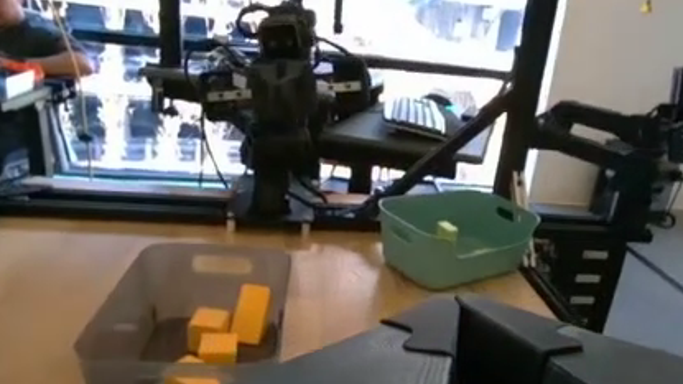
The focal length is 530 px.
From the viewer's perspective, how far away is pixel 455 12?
284.5cm

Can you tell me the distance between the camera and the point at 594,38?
111.58 inches

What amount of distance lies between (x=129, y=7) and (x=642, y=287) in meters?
2.863

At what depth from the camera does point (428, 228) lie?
30.88 inches

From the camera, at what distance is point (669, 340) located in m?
2.003

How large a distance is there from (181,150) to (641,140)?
2398 millimetres

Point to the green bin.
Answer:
(455, 234)

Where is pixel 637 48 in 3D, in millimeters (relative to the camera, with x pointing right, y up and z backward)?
(1654, 805, -2846)

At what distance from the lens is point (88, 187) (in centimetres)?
86.9

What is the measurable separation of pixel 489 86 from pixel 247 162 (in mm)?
2423

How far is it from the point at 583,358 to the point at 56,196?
0.882 meters

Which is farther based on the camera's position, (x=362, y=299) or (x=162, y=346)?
(x=362, y=299)

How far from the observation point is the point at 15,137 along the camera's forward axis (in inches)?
72.96

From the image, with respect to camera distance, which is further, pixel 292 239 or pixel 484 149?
pixel 484 149

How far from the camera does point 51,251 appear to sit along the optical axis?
27.91 inches

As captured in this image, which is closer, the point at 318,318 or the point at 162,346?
the point at 162,346

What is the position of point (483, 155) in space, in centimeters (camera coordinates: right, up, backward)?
(28.1, 7.1, -103.6)

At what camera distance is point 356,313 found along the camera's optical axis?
0.589m

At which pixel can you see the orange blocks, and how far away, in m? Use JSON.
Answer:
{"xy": [219, 348], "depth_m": 0.456}
